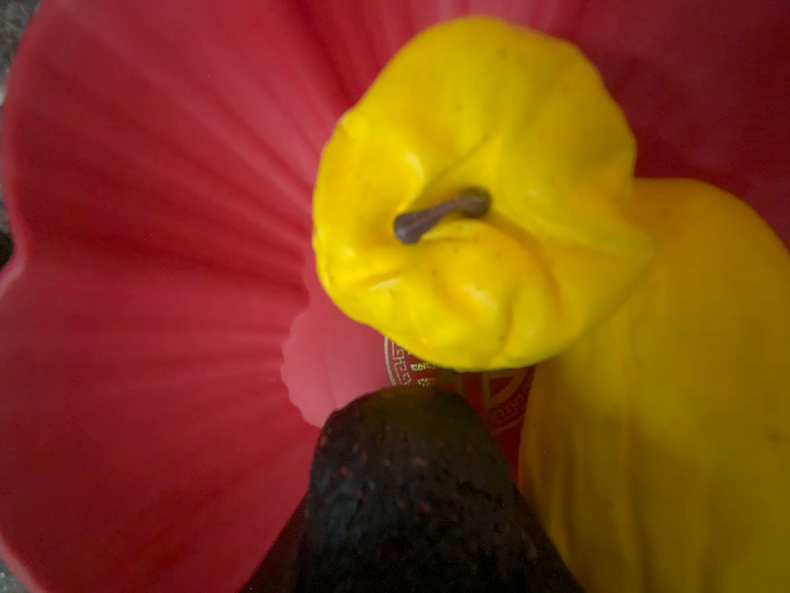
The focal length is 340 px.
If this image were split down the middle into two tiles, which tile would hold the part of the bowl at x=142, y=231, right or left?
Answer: Left.
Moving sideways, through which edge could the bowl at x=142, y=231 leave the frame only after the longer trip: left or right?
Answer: Right.
